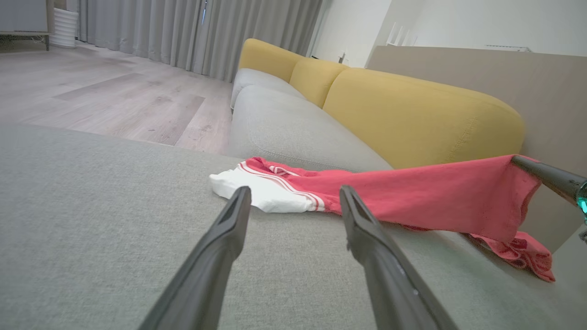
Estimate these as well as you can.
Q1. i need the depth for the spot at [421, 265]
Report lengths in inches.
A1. About 11.1 in

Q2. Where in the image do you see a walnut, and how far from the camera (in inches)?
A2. Not in frame

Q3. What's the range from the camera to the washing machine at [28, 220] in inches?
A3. No washing machine visible

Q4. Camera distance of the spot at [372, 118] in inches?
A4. About 42.4 in

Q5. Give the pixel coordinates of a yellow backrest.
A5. [412, 114]

